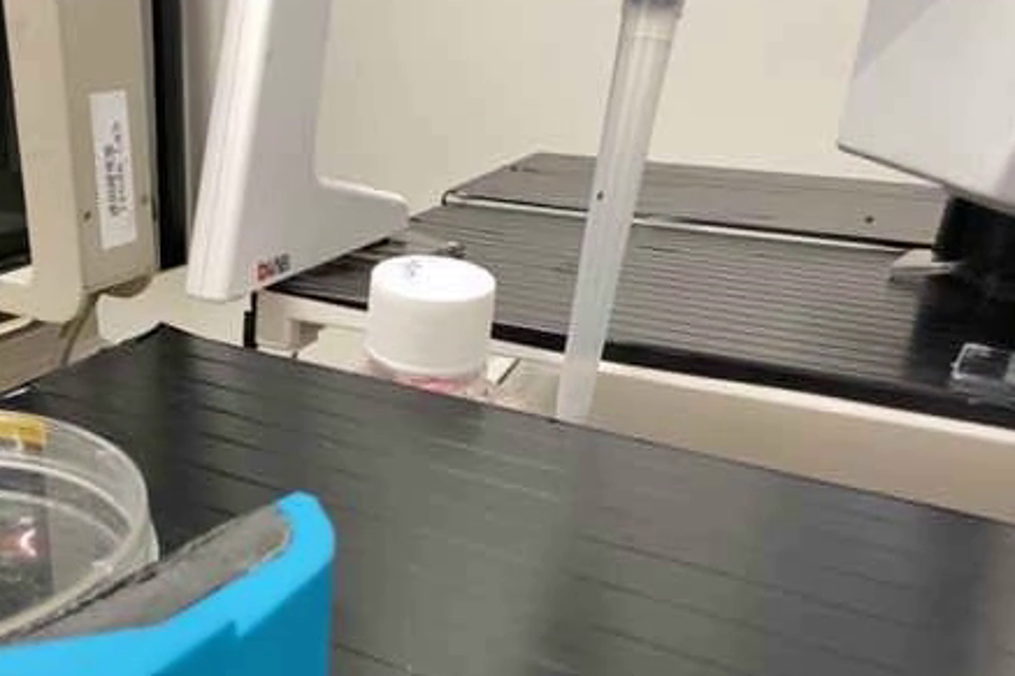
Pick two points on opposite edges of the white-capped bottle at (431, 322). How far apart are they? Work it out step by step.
Real span ≈ 4.0 cm
Endpoints: (367, 316), (491, 328)
Span in pixels = √((491 − 367)² + (328 − 316)²) = 125 px
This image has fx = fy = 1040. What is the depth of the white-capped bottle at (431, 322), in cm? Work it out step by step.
Depth = focal length × real span / span in pixels = 1040 × 4.0 / 125 = 33.3 cm
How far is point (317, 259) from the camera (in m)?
0.472
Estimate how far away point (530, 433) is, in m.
0.282
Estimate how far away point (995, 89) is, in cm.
42.3
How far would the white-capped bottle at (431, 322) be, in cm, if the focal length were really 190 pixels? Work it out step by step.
Depth = focal length × real span / span in pixels = 190 × 4.0 / 125 = 6.1 cm
